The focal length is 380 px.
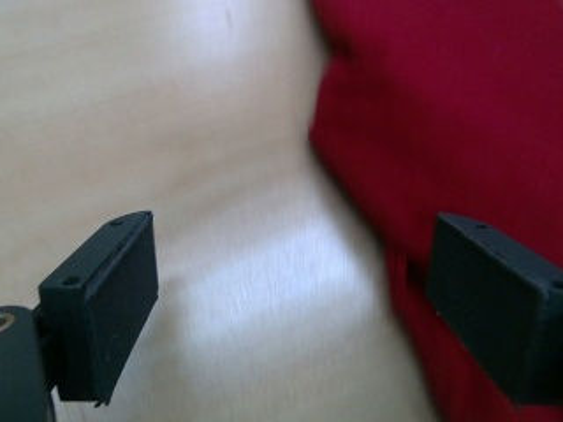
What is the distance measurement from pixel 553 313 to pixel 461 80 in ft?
0.520

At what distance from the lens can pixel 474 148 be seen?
0.170 m

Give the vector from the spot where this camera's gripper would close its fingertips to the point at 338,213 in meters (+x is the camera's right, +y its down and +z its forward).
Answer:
(0.018, -0.001, 0.035)

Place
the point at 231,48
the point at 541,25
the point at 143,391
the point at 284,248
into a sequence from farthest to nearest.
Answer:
the point at 541,25 → the point at 231,48 → the point at 284,248 → the point at 143,391

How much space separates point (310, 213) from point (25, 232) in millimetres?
101

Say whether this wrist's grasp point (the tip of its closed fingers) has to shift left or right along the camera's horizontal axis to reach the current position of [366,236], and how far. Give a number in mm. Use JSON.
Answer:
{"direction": "right", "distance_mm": 28}

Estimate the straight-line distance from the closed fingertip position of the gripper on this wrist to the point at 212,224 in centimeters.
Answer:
3.9

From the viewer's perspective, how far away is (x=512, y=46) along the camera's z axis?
0.212 meters

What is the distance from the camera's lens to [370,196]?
0.496 ft

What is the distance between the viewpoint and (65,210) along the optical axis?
133 mm

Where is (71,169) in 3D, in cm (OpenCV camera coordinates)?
(-8.1, -1.6, 14.2)

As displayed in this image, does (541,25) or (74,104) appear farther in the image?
(541,25)

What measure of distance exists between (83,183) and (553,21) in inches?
10.43

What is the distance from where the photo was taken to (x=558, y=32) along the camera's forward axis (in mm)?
222

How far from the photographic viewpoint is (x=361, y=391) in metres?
0.114

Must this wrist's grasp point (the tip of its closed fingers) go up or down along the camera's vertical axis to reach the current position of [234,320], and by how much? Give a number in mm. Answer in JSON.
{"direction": "down", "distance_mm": 33}

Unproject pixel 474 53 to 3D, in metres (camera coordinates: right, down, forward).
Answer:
(0.101, -0.083, 0.205)

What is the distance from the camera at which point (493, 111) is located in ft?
0.604

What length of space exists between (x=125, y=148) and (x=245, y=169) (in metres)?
0.049

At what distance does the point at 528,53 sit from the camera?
210mm

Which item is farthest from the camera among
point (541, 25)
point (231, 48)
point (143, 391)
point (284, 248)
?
point (541, 25)

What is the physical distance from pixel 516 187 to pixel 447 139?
0.113 feet

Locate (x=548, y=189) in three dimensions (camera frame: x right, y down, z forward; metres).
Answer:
(0.113, -0.009, 0.168)

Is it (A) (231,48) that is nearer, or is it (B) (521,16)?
(A) (231,48)

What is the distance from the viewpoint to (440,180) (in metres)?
0.163
